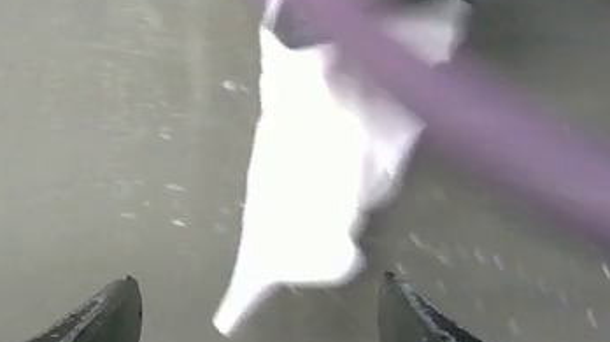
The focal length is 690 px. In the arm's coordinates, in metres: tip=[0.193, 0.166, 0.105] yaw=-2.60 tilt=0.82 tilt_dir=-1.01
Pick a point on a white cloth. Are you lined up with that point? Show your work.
White cloth: pixel (335, 139)
Where the gripper would land if it went straight down: (265, 252)
Gap right in the image ≈ 0.023 m
Gap up in the image ≈ 0.039 m
Image right, in the arm's axes = (cos(yaw), sin(yaw)) = (cos(-2.60), sin(-2.60)) = (-0.857, -0.516)
Image up, in the arm's axes = (-sin(yaw), cos(yaw)) = (0.516, -0.857)
Move = gap right * image right + gap up * image up = 0.023 * (-0.857, -0.516) + 0.039 * (0.516, -0.857) = (0.000, -0.045) m
Goal = tip + move = (0.193, 0.166) + (0.000, -0.045) = (0.193, 0.121) m
Distance to move = sqrt(0.000^2 + (-0.045)^2) = 0.045 m
Lined up (within 0.02 m)? 0.045 >= 0.02, so no
